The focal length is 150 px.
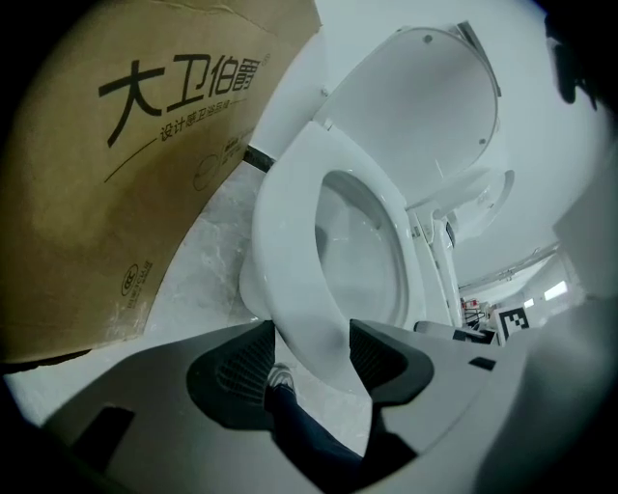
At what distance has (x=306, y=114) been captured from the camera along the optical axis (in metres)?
0.45

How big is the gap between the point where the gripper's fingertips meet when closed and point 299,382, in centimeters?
49.6

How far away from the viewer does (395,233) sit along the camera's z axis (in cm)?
30.8

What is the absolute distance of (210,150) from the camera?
274 mm

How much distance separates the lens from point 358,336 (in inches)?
3.12

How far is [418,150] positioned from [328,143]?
8.86 inches

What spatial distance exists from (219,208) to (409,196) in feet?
2.07

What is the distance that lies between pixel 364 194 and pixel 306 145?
18.3 centimetres

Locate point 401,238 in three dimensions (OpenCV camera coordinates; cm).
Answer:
(20.5, -2.2, 29.9)

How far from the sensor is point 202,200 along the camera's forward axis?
39.7 cm

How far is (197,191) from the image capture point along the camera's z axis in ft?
1.09

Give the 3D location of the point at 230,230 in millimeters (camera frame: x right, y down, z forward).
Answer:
(-286, -66, 481)

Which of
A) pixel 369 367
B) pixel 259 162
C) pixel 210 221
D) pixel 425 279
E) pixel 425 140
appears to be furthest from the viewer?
pixel 259 162

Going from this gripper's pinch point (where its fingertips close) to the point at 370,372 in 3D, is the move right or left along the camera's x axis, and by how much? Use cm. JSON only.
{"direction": "right", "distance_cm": 2.6}

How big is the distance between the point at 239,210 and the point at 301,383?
676mm

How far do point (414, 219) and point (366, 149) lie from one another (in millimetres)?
535

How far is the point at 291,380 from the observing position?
1.193 feet

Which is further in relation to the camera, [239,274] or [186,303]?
[239,274]

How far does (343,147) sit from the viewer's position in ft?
0.82

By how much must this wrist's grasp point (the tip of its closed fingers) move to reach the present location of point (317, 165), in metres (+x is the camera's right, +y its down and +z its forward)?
(0.002, -0.170, 0.079)

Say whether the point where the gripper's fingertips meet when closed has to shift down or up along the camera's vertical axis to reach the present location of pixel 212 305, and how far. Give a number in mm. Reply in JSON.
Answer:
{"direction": "down", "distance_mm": 112}

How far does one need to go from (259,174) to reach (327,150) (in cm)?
57.1

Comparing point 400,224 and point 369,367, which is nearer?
point 369,367

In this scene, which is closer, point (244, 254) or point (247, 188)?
point (244, 254)

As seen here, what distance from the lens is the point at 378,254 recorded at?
0.34 m

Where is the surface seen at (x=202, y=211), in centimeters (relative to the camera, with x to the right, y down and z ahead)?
(-37.7, -12.9, 43.4)

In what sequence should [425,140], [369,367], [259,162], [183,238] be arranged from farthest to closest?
1. [259,162]
2. [183,238]
3. [425,140]
4. [369,367]
